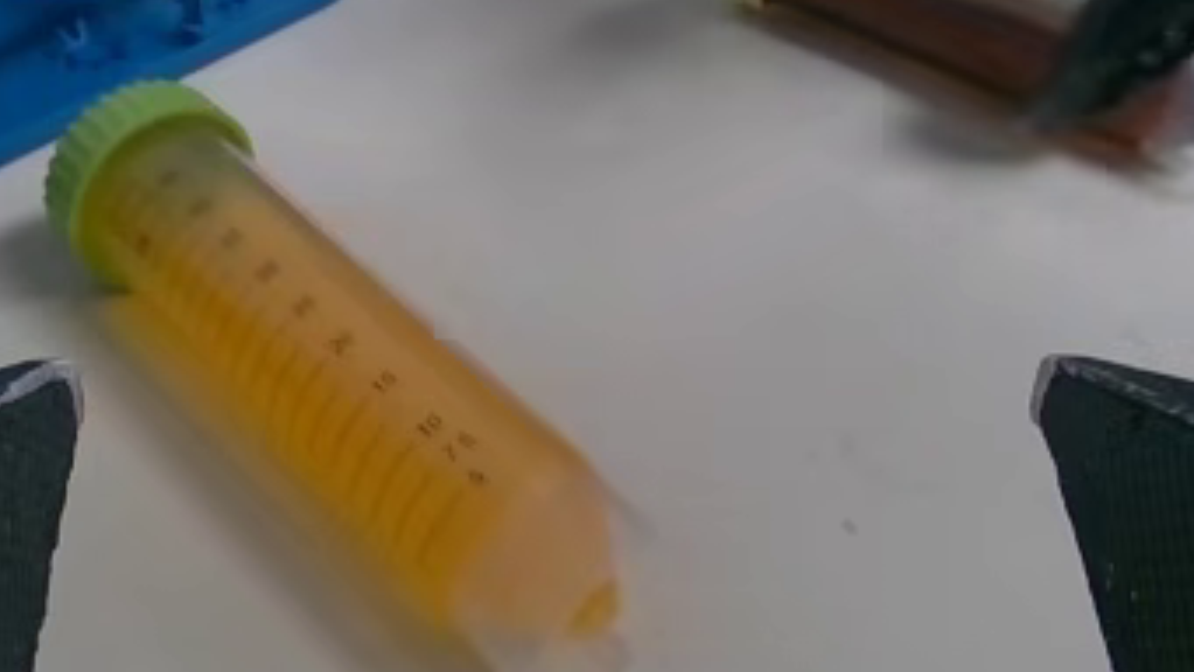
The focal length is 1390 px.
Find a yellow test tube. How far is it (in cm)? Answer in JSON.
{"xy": [460, 502], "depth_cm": 17.1}
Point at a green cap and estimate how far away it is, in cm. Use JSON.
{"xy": [159, 106], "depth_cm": 22.5}
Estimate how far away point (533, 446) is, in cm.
17.6
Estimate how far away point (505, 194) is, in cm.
25.9
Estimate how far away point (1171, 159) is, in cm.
27.5
